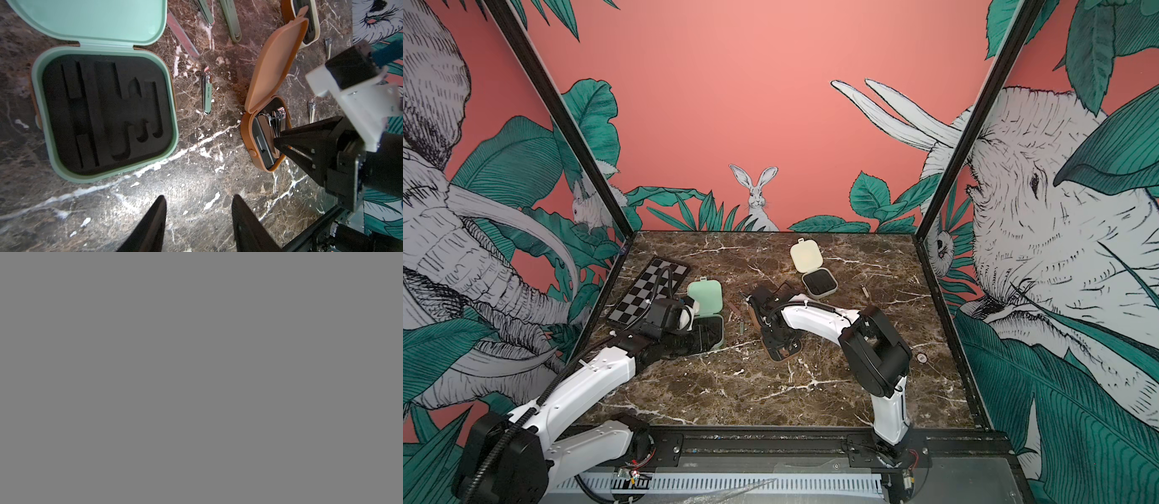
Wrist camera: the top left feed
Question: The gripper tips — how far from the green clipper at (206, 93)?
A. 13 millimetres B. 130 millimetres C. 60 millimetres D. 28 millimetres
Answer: B. 130 millimetres

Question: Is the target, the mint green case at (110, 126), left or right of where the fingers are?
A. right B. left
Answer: B. left

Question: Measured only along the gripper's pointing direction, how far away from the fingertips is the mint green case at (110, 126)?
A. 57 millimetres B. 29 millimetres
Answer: A. 57 millimetres

